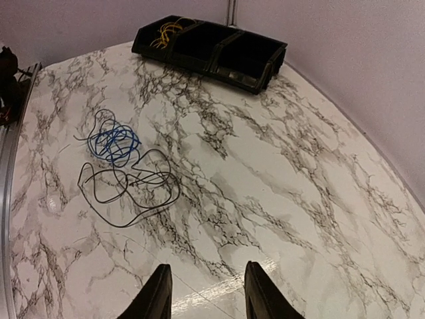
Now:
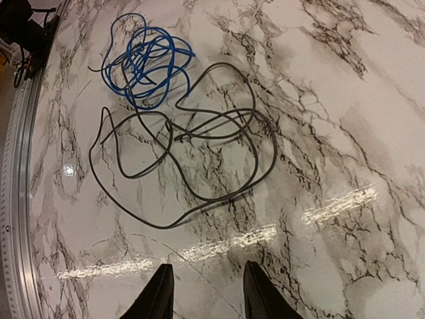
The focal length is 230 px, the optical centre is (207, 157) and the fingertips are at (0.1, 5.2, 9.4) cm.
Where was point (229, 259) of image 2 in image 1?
[158, 239]
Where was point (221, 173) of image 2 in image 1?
[153, 200]
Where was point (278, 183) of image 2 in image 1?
[180, 204]
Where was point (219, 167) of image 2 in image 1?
[152, 198]
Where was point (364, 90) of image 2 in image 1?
[224, 164]
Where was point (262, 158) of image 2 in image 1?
[173, 194]
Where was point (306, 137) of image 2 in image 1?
[193, 185]
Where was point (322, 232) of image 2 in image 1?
[202, 224]
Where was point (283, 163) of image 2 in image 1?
[182, 196]
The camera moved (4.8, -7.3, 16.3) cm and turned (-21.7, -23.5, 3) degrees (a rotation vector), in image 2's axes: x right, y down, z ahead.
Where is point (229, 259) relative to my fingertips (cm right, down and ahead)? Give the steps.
In image 1: (158, 239)
Lens distortion: small
Corrected for the turn = (158, 239) rotated by (21.7, 23.5, -3) degrees = (257, 147)
Parallax in y = 147 - 259 = -112 px
Pixels from centre = 147 - 157 = -10 px
Depth = (focal length · move down - pixels from centre · move ahead) / parallax = (230 · (-7.3) - (-10) · 16.3) / (-112) = (-1679 - (-163)) / (-112) = -1516 / (-112) = 13.5 cm
Right of the camera ≈ 1.4 cm
Down from the camera ≈ 6.5 cm
From the fingertips = (right, down, depth) - fingertips = (1.4, 6.5, 13.5) - (0.1, 5.2, 9.4) = (1.3, 1.3, 4.1) cm
Between the fingers? no
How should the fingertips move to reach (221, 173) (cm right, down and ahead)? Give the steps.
In image 1: (153, 200)
Lens distortion: small
Corrected for the turn = (153, 200) rotated by (21.7, 23.5, -3) degrees = (250, 111)
Parallax in y = 111 - 173 = -62 px
Pixels from centre = 111 - 157 = -46 px
Depth = (focal length · move down - pixels from centre · move ahead) / parallax = (230 · (-7.3) - (-46) · 16.3) / (-62) = (-1679 - (-749.8)) / (-62) = -929.2 / (-62) = 15.0 cm
Right of the camera = (x - centre x) · depth / focal length = (221 - 207) · 15.0 / 230 = 0.9 cm
Down from the camera = (y - centre y) · depth / focal length = (173 - 157) · 15.0 / 230 = 1.0 cm
From the fingertips = (right, down, depth) - fingertips = (0.9, 1.0, 15.0) - (0.1, 5.2, 9.4) = (0.8, -4.2, 5.6) cm
Between the fingers? no
